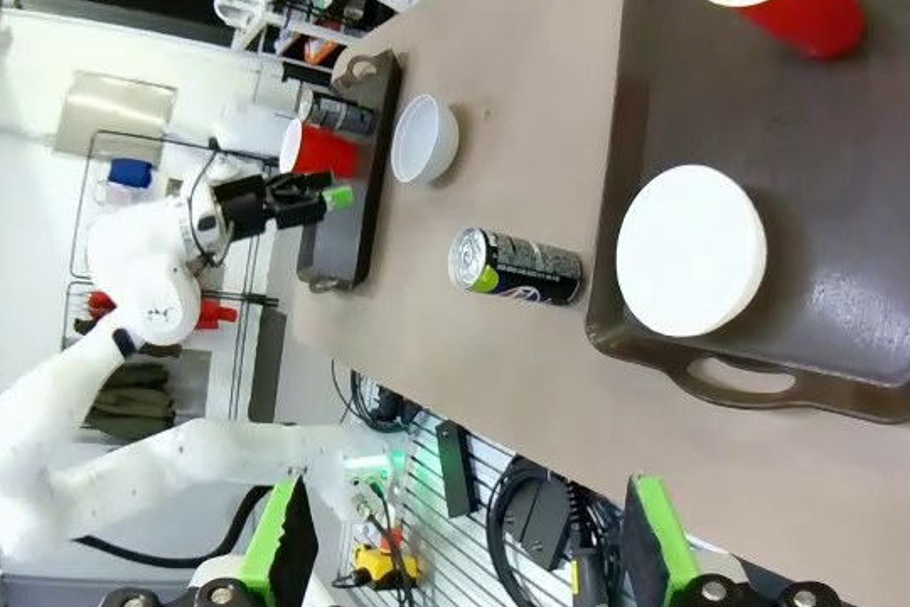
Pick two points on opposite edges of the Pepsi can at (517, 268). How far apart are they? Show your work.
Physical size ≈ 4.9 cm
Endpoints: (511, 298), (523, 240)
Size in the image = √((523 - 511)² + (298 - 240)²) = 59 px
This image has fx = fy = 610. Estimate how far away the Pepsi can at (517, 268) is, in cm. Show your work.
Distance from the camera = focal length × physical size / size in the image = 610 × 4.9 / 59 = 50.7 cm
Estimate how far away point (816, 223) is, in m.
0.351
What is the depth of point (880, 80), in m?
0.307
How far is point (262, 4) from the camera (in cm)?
296.1
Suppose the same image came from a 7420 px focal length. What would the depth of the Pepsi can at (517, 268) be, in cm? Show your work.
Distance from the camera = focal length × physical size / size in the image = 7420 × 4.9 / 59 = 616.2 cm
